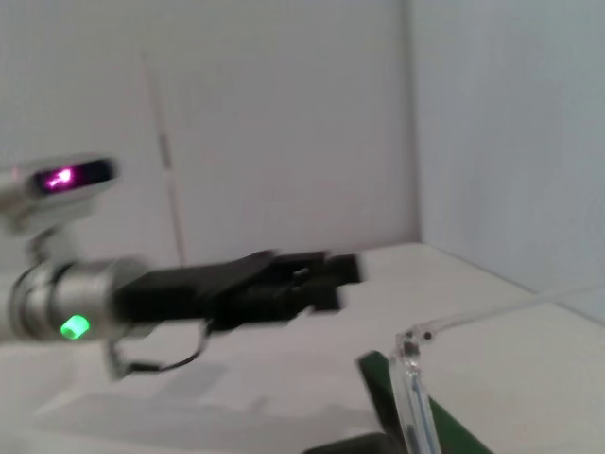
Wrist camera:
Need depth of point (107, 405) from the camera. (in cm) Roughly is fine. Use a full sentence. Relative to the camera, point (107, 405) sits at a depth of 50cm.
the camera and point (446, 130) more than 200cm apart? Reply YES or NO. NO
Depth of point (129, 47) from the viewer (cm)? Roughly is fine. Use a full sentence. Point (129, 47) appears at a camera distance of 73cm.
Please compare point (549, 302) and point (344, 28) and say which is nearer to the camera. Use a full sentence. Between point (549, 302) and point (344, 28), the lens is nearest to point (549, 302).
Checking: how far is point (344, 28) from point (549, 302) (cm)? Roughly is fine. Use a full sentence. In the real scene, point (344, 28) and point (549, 302) are separated by 47cm, point to point.
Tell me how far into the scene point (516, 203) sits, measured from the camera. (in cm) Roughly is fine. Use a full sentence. The distance from the camera to point (516, 203) is 73cm.
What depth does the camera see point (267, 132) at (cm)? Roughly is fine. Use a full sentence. The camera sees point (267, 132) at a depth of 82cm.
